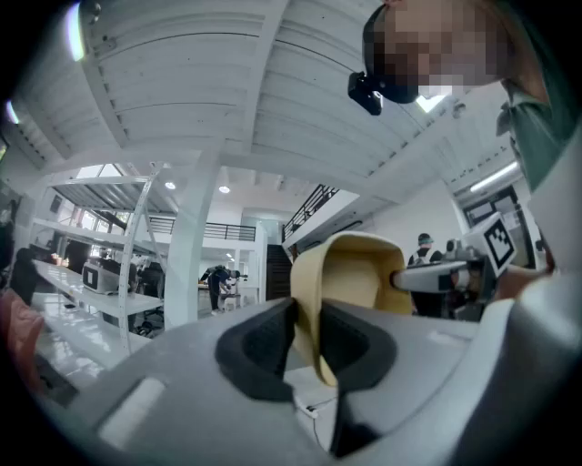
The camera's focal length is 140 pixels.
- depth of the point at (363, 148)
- 1.642 metres.
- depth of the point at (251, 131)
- 1.251 metres.
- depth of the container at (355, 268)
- 0.150 metres.
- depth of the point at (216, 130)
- 1.324 metres.
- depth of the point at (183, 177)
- 4.608 metres.
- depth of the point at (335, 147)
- 1.666 metres.
